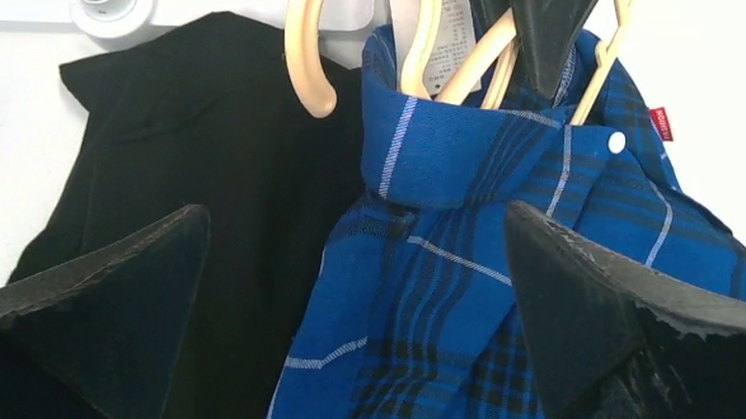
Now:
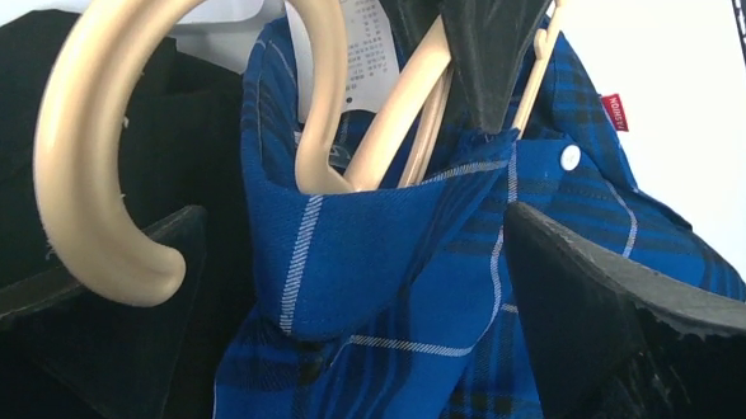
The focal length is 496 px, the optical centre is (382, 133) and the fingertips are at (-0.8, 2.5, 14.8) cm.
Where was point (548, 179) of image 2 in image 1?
[597, 158]
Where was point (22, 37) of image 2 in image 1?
[203, 31]
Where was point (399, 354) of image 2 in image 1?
[463, 268]
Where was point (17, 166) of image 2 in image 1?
[194, 113]
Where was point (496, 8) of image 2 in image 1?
out of view
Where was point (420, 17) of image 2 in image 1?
[495, 5]
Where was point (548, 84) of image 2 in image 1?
[603, 91]
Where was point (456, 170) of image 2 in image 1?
[515, 111]
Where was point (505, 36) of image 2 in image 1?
[559, 21]
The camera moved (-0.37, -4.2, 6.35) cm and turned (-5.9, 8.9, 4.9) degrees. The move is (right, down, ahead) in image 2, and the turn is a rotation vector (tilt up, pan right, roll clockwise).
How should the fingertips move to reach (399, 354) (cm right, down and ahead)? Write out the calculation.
In image 1: (463, 268)
Lens distortion: small
Corrected for the turn = (463, 268) rotated by (5.9, -8.9, -4.9) degrees = (393, 209)
Parallax in y = 209 - 354 = -145 px
Pixels from centre = 209 - 133 = 76 px
Depth = (focal length × move down - pixels from centre × move ahead) / parallax = (496 × (-4.2) - 76 × 6.35) / (-145) = (-2083.2 - 482.6) / (-145) = -2565.8 / (-145) = 17.7 cm
Right of the camera = (x - centre x) × depth / focal length = (399 - 382) × 17.7 / 496 = 0.6 cm
Down from the camera = (y - centre y) × depth / focal length = (354 - 133) × 17.7 / 496 = 7.9 cm
Offset = (right, down, depth) - fingertips = (0.6, 7.9, 17.7) - (-0.8, 2.5, 14.8) = (1.4, 5.4, 2.9) cm
Is that point where the fingertips would close? no
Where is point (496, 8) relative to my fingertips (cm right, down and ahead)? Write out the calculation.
In image 1: out of view, so can't triangulate
Depth by eye ≈ 15.3 cm
Right of the camera = (x - centre x) × depth / focal length = (496 - 382) × 15.3 / 496 = 3.5 cm
Down from the camera = (y - centre y) × depth / focal length = (8 - 133) × 15.3 / 496 = -3.9 cm
Offset = (right, down, depth) - fingertips = (3.5, -3.9, 15.3) - (-0.8, 2.5, 14.8) = (4.3, -6.4, 0.5) cm
Is that point where the fingertips would close? no
